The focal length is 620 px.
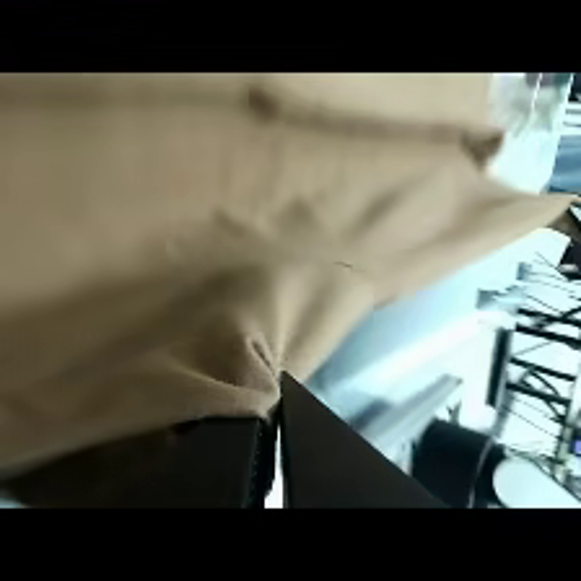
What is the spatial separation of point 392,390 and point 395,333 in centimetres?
6.3

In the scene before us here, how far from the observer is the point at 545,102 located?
96.2cm

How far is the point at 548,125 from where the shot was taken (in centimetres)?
101.5

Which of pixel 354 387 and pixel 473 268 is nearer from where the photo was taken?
pixel 354 387

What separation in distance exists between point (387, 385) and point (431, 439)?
11.5 centimetres

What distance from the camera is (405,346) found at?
0.676 metres

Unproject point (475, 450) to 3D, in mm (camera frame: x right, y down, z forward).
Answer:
(226, 165, 686)

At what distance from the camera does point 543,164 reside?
1058 mm

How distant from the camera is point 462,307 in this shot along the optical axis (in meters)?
0.840

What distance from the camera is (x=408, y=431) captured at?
26.96 inches

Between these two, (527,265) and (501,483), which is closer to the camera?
(501,483)

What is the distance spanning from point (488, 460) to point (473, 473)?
0.026 meters

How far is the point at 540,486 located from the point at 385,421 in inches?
6.84

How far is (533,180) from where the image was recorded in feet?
3.337

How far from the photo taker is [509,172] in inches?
34.83

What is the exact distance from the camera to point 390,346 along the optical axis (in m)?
0.642

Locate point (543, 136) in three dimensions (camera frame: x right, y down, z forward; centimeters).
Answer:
(44.1, -26.6, 100.7)

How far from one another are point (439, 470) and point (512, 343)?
1.706 ft

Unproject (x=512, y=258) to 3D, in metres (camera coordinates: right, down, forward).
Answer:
(0.394, -0.070, 1.015)

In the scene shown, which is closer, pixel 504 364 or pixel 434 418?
pixel 434 418

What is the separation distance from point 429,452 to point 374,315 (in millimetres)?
200
